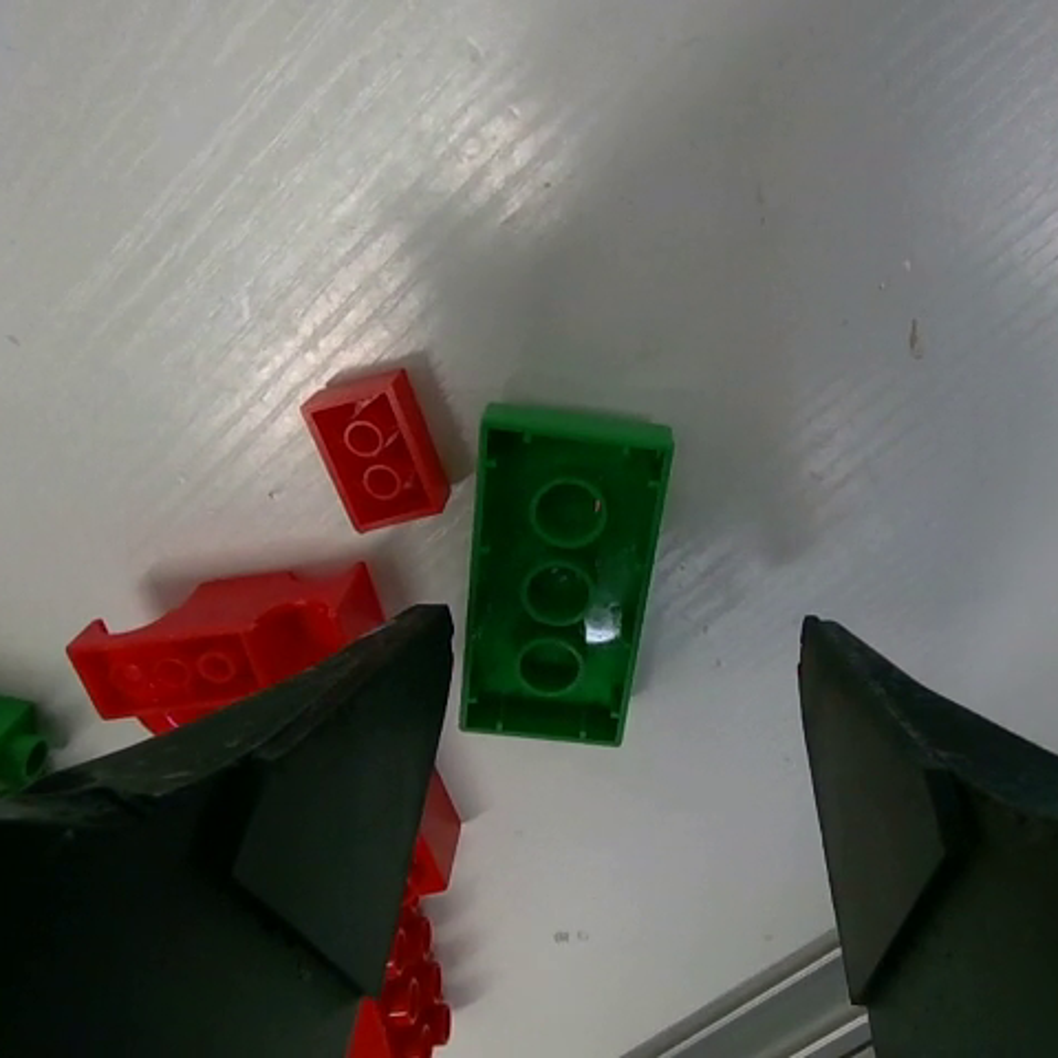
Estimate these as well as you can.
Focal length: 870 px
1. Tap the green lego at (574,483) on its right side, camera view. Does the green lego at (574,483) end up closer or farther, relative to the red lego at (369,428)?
Closer
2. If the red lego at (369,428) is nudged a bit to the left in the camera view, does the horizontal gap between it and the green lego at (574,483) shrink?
No
